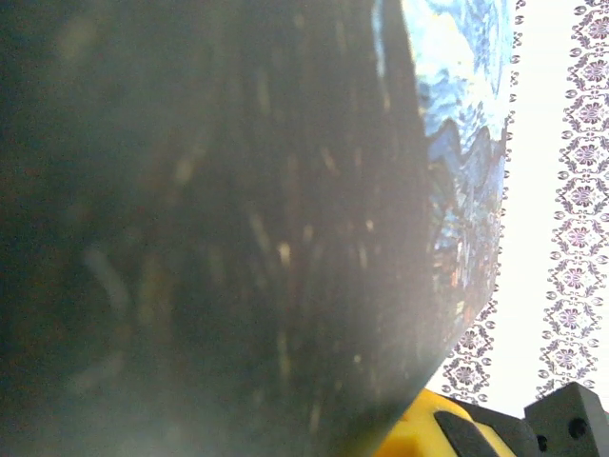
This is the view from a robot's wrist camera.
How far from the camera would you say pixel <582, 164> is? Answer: 0.538 metres
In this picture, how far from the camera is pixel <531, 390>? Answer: 0.561 metres
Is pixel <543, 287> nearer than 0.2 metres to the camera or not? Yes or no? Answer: no
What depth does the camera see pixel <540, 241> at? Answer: 0.559 metres
